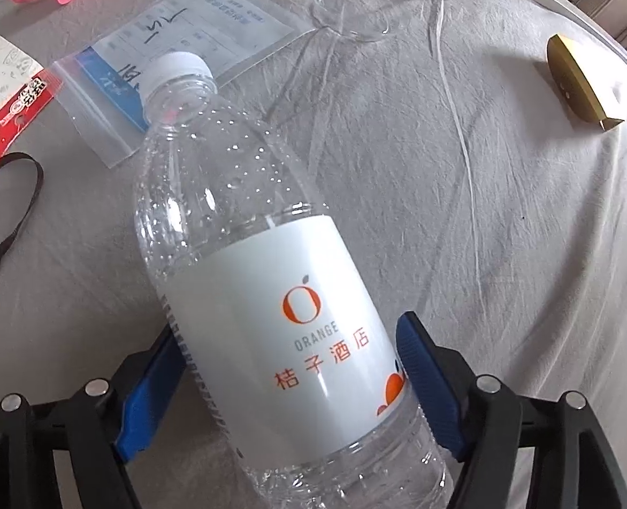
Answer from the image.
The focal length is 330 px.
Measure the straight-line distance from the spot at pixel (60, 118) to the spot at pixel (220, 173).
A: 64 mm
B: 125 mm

B: 125 mm

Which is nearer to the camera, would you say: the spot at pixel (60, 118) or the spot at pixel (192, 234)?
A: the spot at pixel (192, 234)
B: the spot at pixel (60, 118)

A: the spot at pixel (192, 234)

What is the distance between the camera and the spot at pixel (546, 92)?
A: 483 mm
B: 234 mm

B: 234 mm

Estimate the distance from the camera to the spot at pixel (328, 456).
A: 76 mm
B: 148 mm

A: 76 mm

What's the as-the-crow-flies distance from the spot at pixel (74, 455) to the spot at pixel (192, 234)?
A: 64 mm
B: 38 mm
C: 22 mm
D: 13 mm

A: 64 mm

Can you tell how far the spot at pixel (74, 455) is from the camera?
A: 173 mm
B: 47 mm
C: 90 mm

B: 47 mm

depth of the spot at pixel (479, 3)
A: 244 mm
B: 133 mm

A: 244 mm

